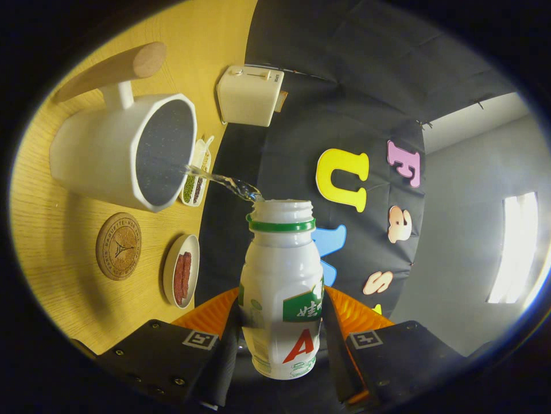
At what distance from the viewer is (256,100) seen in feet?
1.72

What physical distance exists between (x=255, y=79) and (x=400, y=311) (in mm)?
1893

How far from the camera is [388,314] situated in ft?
3.11

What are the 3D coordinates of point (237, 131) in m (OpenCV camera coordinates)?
(-0.192, -0.425, 0.852)

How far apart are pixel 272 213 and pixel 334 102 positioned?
1.26 metres

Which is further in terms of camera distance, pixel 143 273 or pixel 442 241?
pixel 442 241

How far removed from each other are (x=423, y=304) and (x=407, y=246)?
0.81 metres

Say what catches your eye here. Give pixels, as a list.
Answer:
- green neck ring (282,227)
- wooden handle (136,63)
- thin clear stream (224,181)
- light wooden table (63,275)
- round cork coaster (119,245)

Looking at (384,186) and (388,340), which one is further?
(384,186)

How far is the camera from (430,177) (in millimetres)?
1539

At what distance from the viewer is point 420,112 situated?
1.09m

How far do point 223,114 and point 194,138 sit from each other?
1.896 feet

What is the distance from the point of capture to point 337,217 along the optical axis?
0.90m

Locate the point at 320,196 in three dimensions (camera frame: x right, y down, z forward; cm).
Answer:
(21.9, -6.1, 89.8)

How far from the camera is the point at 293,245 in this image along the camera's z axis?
96 mm

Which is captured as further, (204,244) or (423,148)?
(423,148)

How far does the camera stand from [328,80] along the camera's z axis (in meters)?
0.99

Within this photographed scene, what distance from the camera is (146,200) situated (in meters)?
0.08
